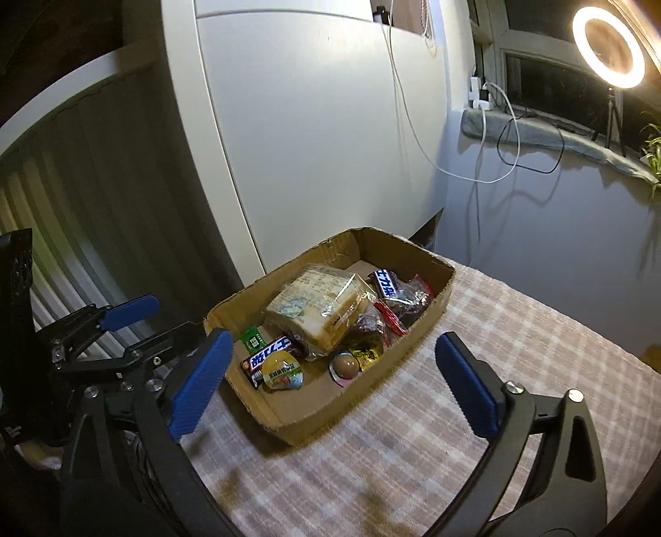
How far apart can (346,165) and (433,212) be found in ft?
1.398

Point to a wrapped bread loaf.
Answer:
[318, 305]

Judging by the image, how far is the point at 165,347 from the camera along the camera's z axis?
11.8 centimetres

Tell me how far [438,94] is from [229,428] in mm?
772

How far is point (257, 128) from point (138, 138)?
0.185 meters

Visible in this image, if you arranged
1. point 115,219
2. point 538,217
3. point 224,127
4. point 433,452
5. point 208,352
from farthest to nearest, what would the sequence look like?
point 538,217
point 115,219
point 224,127
point 433,452
point 208,352

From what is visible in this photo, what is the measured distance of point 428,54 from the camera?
1.389 ft

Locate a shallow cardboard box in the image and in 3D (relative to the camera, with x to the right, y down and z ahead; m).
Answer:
[437, 298], at (0.106, 0.037, 0.238)

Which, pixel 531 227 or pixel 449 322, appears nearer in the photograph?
pixel 449 322

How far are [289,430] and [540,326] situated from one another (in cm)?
32.2

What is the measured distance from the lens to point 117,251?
0.289 m

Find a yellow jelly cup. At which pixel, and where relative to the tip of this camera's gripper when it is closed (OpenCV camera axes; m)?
(283, 369), offset (-0.050, 0.074, 0.109)

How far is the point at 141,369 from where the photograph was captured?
3.80 inches

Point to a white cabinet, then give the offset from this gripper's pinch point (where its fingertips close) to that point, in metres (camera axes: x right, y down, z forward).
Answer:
(310, 144), offset (-0.031, -0.200, 0.202)

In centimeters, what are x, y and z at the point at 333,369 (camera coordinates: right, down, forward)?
(0.1, 11.5, 25.2)

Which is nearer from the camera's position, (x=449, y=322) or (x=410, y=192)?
(x=449, y=322)

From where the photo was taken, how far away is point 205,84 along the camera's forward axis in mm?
193

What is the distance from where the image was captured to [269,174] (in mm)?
306

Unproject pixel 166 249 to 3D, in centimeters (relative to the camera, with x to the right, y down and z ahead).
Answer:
(-26.9, -1.8, 35.2)

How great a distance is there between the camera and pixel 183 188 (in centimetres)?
32.8

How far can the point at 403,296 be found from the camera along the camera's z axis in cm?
26.9
